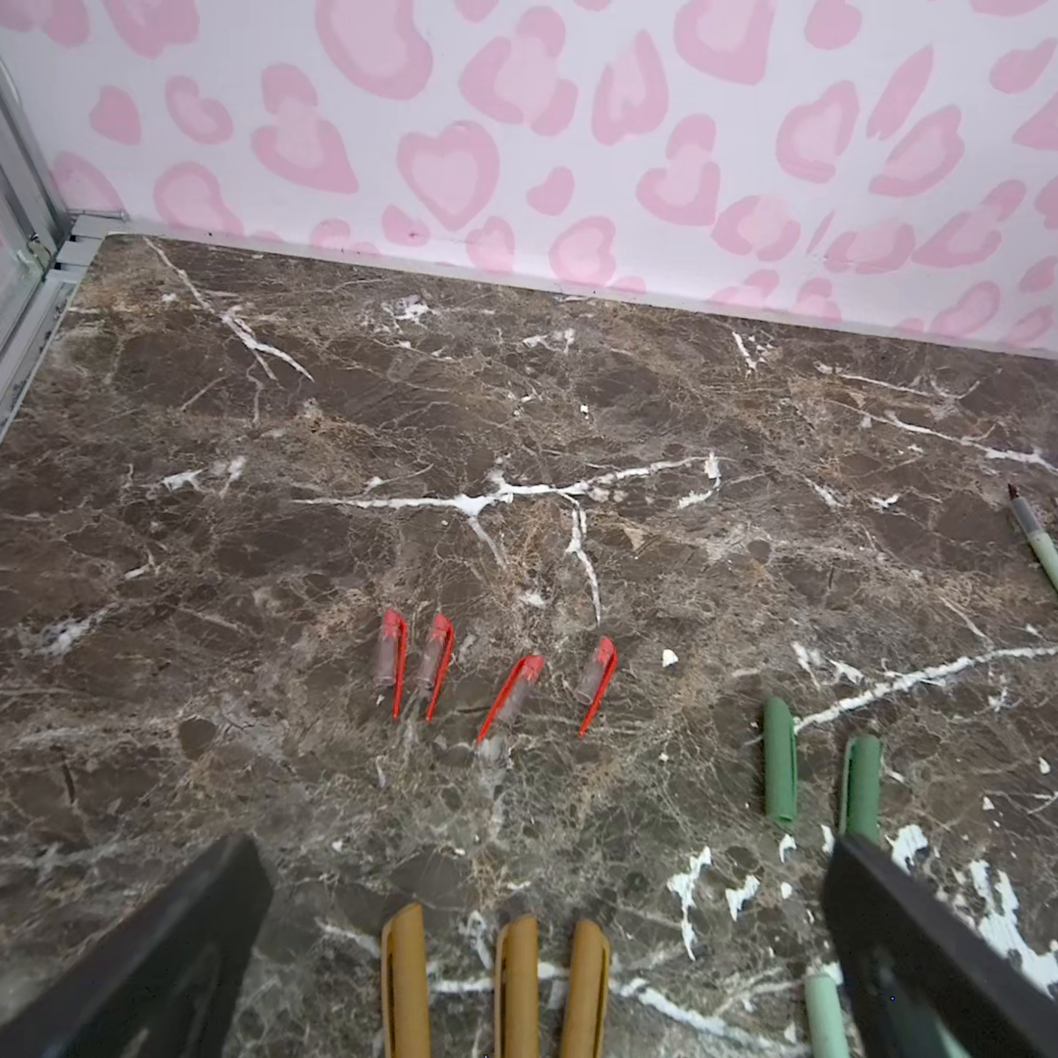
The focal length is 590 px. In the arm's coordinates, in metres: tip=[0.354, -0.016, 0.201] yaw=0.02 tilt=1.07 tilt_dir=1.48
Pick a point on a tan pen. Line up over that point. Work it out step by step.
Tan pen: pixel (404, 931)
Spot straight below the gripper: (444, 924)
Offset right in the image: about -0.016 m
Offset up in the image: about -0.003 m
Image right, in the arm's axes = (cos(yaw), sin(yaw)) = (cos(0.02), sin(0.02)) = (1.000, 0.020)
Image up, in the arm's axes = (-sin(yaw), cos(yaw)) = (-0.020, 1.000)
Move = offset right * image right + offset up * image up = -0.016 * (1.000, 0.020) + (-0.003) * (-0.020, 1.000) = (-0.016, -0.003) m
Target = tip + move = (0.354, -0.016) + (-0.016, -0.003) = (0.338, -0.019) m
Distance to move = sqrt((-0.016)^2 + (-0.003)^2) = 0.016 m
Lined up to begin with (within 0.02 m)? 0.016 < 0.02, so yes
